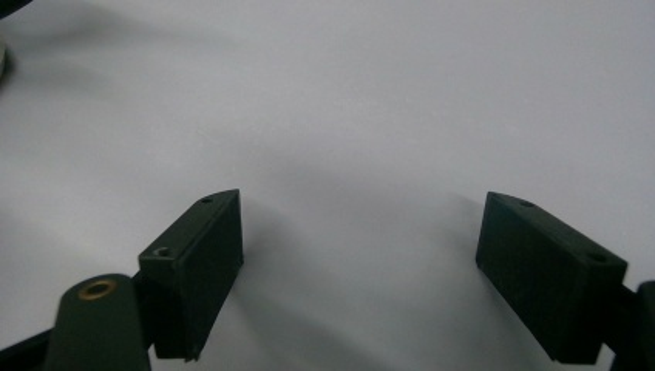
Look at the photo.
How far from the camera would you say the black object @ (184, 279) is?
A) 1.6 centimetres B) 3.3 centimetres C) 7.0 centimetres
C
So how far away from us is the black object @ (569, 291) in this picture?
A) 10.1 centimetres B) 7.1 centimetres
B
